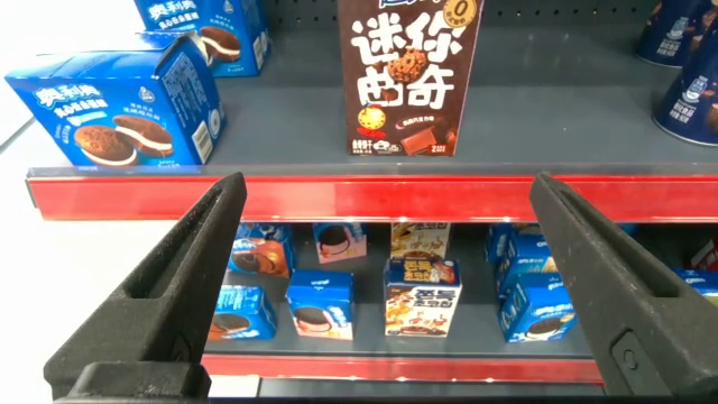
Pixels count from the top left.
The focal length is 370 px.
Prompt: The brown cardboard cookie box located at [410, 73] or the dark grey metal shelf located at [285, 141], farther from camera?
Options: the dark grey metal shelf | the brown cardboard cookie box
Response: the dark grey metal shelf

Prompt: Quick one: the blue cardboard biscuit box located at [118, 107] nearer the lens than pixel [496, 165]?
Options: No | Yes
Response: Yes

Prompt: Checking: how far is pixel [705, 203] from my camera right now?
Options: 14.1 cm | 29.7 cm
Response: 29.7 cm

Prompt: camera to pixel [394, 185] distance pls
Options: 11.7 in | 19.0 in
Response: 11.7 in

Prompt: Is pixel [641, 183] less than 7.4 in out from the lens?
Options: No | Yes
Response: No

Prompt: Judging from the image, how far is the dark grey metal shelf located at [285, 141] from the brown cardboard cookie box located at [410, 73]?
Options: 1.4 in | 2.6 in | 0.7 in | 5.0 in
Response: 5.0 in

